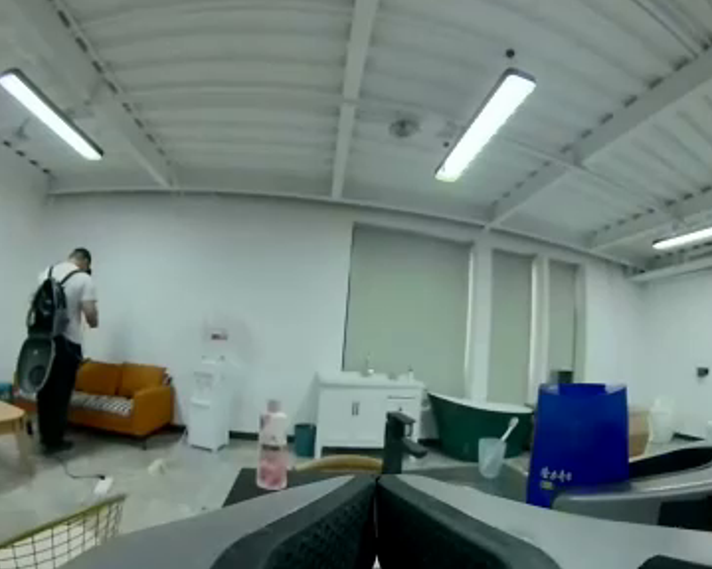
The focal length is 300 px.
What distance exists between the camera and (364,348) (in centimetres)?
302.9

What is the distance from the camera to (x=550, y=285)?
11.469 feet

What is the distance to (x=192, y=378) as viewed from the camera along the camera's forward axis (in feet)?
8.068

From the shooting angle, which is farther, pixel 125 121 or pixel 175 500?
pixel 125 121

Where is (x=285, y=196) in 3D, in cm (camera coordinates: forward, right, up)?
(325.1, -76.9, 98.0)

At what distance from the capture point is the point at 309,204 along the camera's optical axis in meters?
3.261

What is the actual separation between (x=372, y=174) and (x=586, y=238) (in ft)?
9.770

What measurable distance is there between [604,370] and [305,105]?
464.0 cm

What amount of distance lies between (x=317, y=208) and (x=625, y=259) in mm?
4324

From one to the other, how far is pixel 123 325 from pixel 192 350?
86.7cm

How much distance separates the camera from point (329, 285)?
310.9 centimetres

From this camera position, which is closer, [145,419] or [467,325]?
[145,419]

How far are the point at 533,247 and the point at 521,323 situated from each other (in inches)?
39.68

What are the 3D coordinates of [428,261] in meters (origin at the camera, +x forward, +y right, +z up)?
(3.339, 0.813, 0.267)

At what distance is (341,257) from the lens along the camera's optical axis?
10.459ft

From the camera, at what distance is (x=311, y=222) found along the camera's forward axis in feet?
10.576

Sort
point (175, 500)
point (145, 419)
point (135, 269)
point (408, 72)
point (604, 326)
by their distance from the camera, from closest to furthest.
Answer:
point (175, 500) → point (408, 72) → point (145, 419) → point (135, 269) → point (604, 326)

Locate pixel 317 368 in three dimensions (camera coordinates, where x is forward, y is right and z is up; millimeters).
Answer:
(2903, -393, -842)

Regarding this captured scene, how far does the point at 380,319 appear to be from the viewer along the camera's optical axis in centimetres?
312.1

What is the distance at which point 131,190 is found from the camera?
9.965 ft

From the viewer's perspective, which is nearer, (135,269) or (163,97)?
(163,97)

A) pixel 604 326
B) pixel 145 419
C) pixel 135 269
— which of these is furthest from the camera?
pixel 604 326

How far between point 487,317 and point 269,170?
284.0 cm
